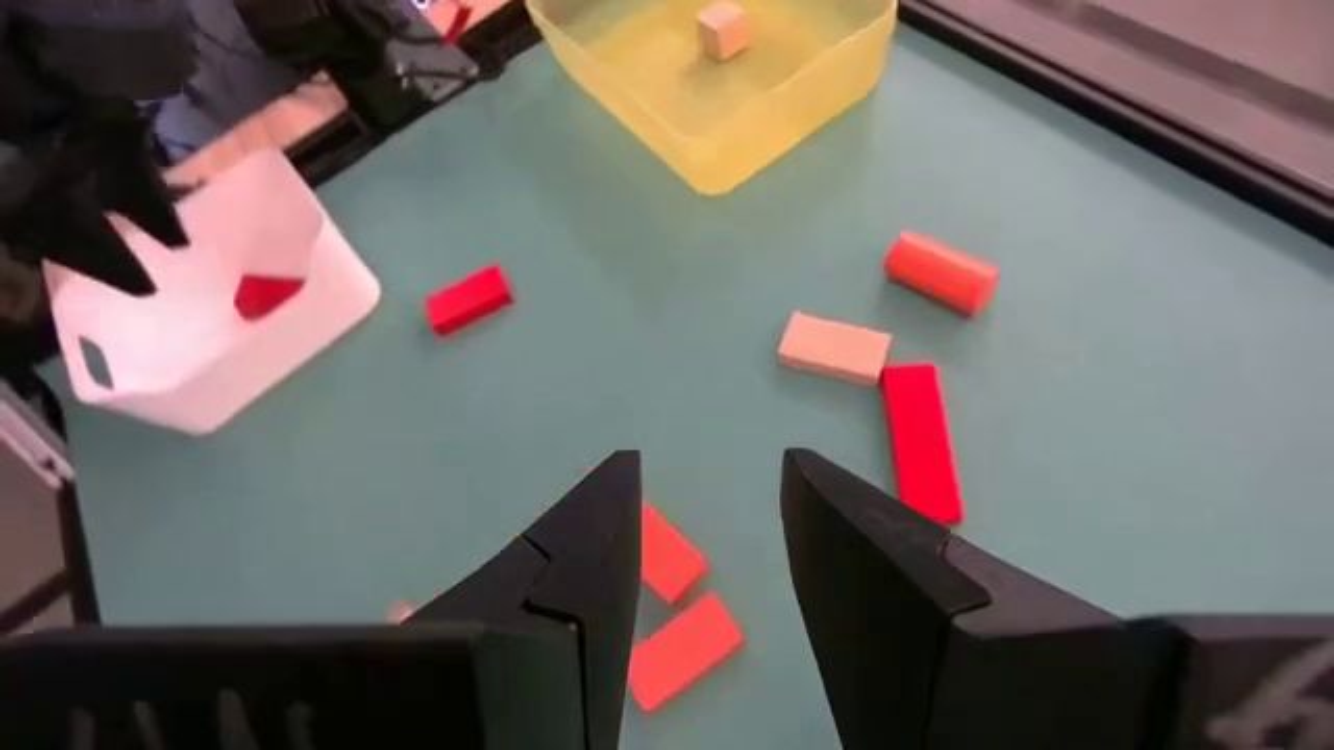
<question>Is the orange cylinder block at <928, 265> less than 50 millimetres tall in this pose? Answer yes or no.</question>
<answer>Yes.</answer>
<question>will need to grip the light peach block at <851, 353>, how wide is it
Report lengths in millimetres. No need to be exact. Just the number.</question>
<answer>32</answer>
